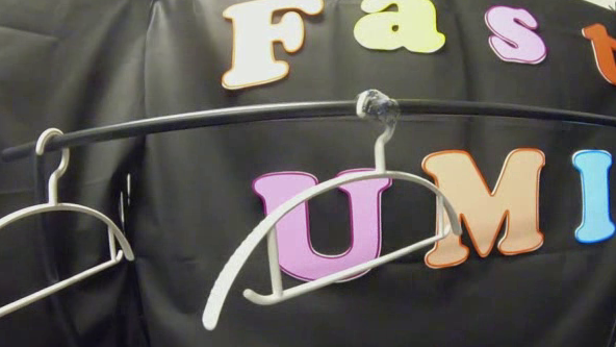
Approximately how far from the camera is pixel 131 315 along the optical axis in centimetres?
67.5

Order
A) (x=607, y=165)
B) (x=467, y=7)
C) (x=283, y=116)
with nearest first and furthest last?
(x=283, y=116)
(x=607, y=165)
(x=467, y=7)

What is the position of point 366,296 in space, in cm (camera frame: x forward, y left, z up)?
(69.2, -12.9, -31.4)

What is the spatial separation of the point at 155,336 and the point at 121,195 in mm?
411

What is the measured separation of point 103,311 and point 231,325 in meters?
0.315

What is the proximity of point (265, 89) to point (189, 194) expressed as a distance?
33.8 cm

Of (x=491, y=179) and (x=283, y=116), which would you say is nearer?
(x=283, y=116)

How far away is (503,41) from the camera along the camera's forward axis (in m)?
0.738

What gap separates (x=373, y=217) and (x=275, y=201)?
0.218 metres

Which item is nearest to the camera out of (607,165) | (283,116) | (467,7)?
(283,116)

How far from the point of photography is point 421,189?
70.7cm

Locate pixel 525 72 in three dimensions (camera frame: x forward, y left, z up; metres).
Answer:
(0.717, -0.568, 0.331)

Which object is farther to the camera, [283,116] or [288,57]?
[288,57]

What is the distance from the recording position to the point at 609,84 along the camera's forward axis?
66.2 centimetres

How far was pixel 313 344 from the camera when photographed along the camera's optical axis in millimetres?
690

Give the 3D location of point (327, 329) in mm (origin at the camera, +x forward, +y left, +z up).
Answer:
(691, -37, -409)

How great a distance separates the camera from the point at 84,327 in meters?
0.497

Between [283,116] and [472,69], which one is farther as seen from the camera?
[472,69]

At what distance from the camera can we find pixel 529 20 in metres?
0.735

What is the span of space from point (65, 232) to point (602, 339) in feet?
4.292

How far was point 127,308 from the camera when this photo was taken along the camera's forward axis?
0.665 meters

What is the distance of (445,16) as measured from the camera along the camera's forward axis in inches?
30.10

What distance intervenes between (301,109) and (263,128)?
47.0 cm
